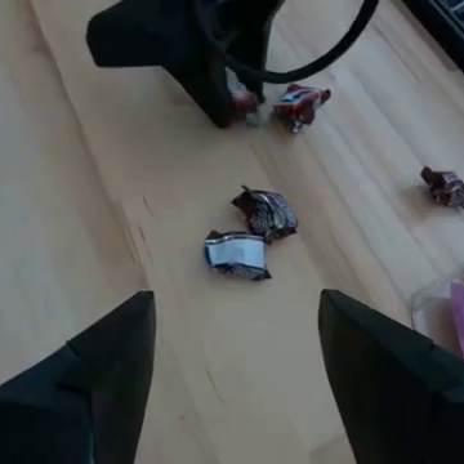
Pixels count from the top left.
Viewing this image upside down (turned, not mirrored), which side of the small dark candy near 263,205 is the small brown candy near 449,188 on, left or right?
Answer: Left
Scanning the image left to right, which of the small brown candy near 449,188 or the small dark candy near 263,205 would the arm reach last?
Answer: The small brown candy
